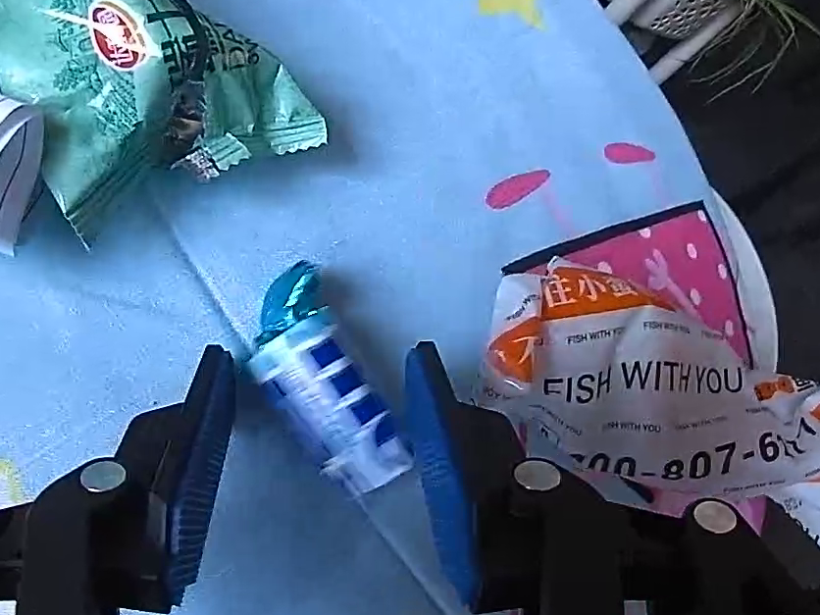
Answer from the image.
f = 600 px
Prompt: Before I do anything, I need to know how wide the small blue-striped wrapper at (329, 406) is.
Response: Approximately 0.7in.

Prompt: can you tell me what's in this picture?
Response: a black gripper with blue pads is open over a small blue and white wrapped item on a light blue patterned tablecloth, with a green packet and a crumpled orange and white wrapper nearby.

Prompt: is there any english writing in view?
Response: yes, there is

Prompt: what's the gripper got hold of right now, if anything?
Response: nothing that i can see, its jaws are open

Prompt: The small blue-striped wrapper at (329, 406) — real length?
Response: Somewhere around 2.0in.

